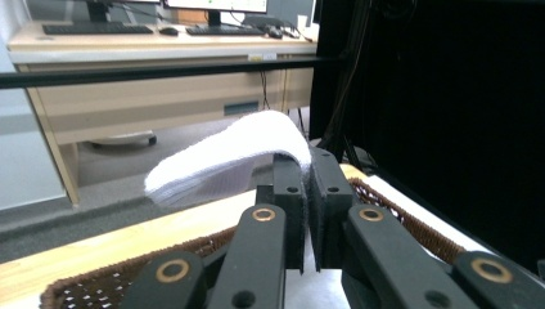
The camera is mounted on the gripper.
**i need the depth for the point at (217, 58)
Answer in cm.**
~137.4 cm

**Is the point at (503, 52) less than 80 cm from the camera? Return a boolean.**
false

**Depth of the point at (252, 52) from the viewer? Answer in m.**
~1.457 m

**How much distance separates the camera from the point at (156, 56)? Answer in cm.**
~121.0 cm

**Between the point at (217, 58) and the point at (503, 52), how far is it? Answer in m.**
~1.190 m

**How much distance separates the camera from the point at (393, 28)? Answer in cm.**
~143.1 cm

